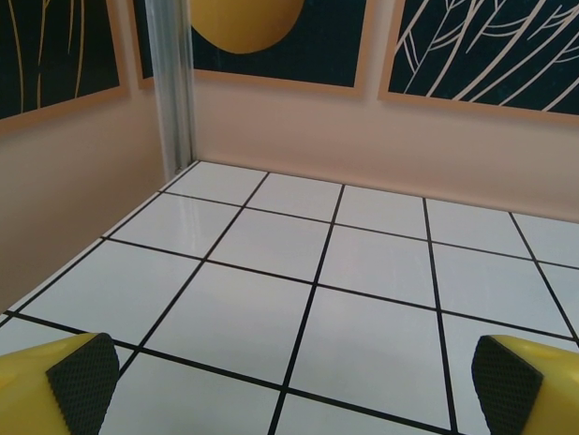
At what distance from the camera does the point at (455, 50) appear, in centimetres? A rough figure will do. Don't use digits. forty-one centimetres
Depth-wise, which is further back, the point at (490, 274) or the point at (395, 12)? the point at (395, 12)
What depth does the camera see the point at (101, 289) at, in centimetres? A rough figure will do. Don't use digits. twenty-nine centimetres
Which of the point at (388, 187) and the point at (542, 260) is at the front, depth-wise? the point at (542, 260)
depth from camera for the point at (166, 202)
(Unit: centimetres) A rough figure will do. Don't use digits. forty-one centimetres
How much distance lies between the point at (101, 289) and the point at (455, 50), point to point, in centimetres? A rough figure will do. Don't use digits. forty-three centimetres
